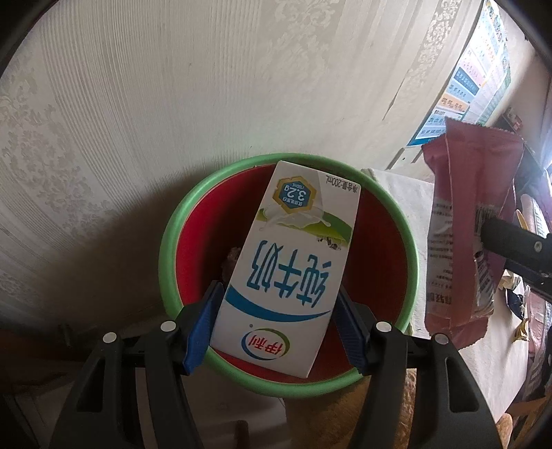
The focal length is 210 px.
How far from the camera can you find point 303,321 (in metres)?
0.091

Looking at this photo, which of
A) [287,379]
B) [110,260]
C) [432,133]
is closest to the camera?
[287,379]

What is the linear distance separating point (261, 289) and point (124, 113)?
174mm

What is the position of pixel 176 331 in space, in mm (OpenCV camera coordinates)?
(-38, 38, 69)

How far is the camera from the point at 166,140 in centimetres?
17.0

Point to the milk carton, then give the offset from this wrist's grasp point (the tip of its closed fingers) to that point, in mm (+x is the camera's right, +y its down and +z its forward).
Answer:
(289,272), offset (7, -16, -33)

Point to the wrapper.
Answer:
[462,221]

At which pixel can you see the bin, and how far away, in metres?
(179,221), 0.171 metres

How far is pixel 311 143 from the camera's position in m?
0.285

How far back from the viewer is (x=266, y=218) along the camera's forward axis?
0.350ft

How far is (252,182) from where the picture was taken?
240 mm

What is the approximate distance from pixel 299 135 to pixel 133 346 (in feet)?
0.916

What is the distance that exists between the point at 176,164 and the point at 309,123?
0.171 metres

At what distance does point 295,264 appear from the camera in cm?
9.9

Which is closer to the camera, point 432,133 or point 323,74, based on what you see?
point 323,74

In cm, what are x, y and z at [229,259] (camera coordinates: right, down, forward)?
(-7.1, 4.0, 32.0)

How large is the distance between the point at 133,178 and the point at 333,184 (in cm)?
19.7

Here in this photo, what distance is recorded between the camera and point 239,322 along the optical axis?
0.092 m

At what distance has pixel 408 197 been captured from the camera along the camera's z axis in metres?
0.270

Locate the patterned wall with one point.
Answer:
(172,86)

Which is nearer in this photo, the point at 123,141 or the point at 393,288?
the point at 123,141
